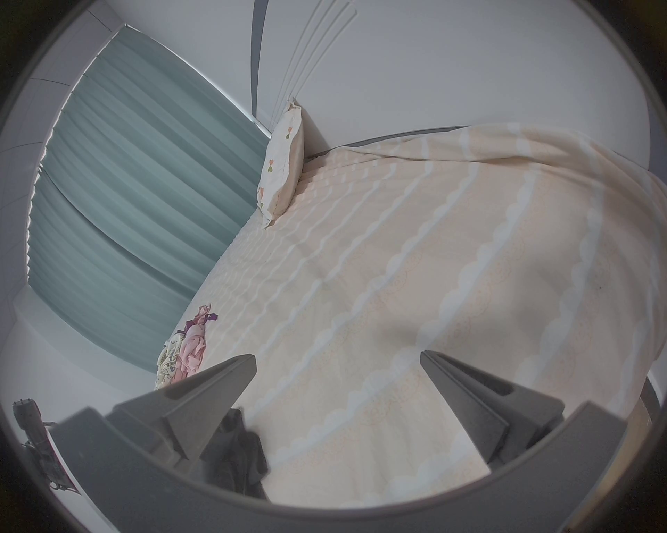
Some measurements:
distance camera pixel (x=256, y=111)
(in cm)
Answer: 74 cm
ok so pixel (x=198, y=205) and pixel (x=272, y=364), which one is further away from the camera in this shot
Answer: pixel (x=198, y=205)
For this image, determine the depth of pixel (x=213, y=214). (in cm)
Answer: 132 cm
